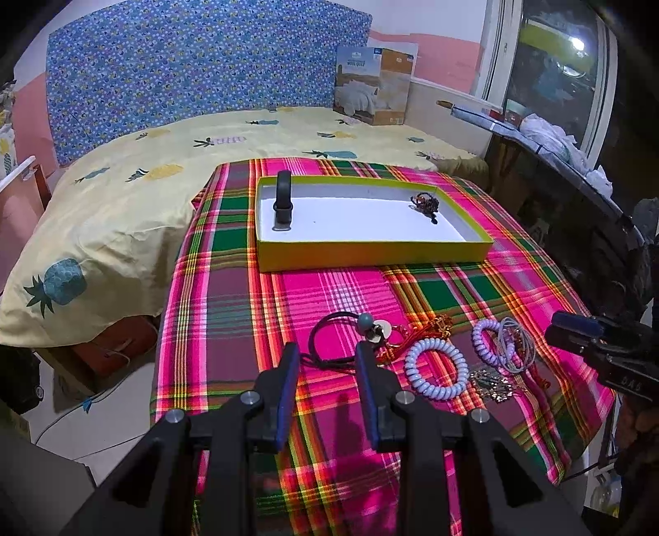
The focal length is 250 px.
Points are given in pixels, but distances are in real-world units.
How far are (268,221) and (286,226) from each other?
0.079 ft

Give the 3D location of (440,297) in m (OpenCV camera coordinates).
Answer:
(0.114, 0.014, 0.235)

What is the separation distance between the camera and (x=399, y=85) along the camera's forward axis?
1.139m

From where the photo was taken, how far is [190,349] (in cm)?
16.1

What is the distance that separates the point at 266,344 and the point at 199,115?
4.588 feet

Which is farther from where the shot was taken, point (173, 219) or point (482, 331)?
point (173, 219)

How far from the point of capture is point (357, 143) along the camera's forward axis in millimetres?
873

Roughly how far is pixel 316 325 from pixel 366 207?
0.209 meters

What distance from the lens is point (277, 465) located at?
117 mm

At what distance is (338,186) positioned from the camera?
1.107 feet

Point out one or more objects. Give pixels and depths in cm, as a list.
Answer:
- yellow tray (370,255): 23.7 cm

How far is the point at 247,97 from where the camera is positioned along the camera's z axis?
109.1 cm

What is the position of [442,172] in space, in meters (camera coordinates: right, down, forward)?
(0.456, -0.435, 0.851)

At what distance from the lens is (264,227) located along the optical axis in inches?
10.83

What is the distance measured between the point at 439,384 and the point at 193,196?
52.1 centimetres

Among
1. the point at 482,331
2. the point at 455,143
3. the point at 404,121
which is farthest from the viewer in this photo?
the point at 404,121

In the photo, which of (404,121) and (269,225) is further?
(404,121)

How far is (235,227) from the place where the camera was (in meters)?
0.269
